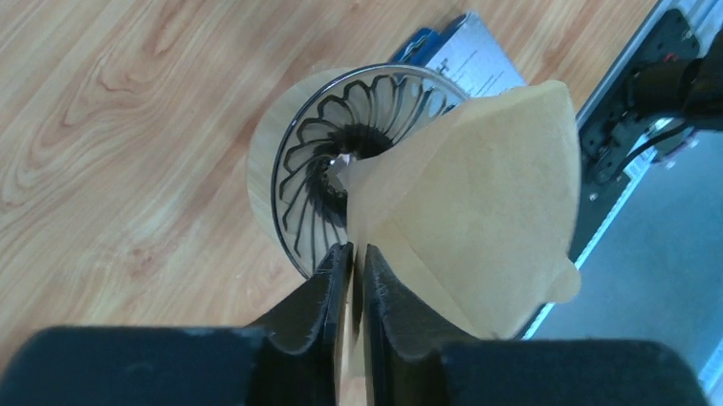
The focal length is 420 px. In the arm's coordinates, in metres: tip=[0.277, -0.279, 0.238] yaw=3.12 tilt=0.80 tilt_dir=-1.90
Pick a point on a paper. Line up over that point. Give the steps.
Paper: at (464, 198)
Going straight down, the gripper lands at: (318, 222)
Gap right in the image ≈ 0.039 m
Gap up in the image ≈ 0.019 m
Image right, in the arm's axes = (cos(yaw), sin(yaw)) = (cos(3.12), sin(3.12)) = (-1.000, 0.022)
Image up, in the arm's axes = (-sin(yaw), cos(yaw)) = (-0.022, -1.000)
Move = gap right · image right + gap up · image up = 0.039 · (-1.000, 0.022) + 0.019 · (-0.022, -1.000) = (-0.039, -0.018) m
Goal = tip + move = (0.277, -0.279) + (-0.039, -0.018) = (0.238, -0.297) m
Distance to move = √((-0.039)² + (-0.018)²) = 0.043 m
Lined up to begin with (within 0.02 m)? 0.043 ≥ 0.02, so no
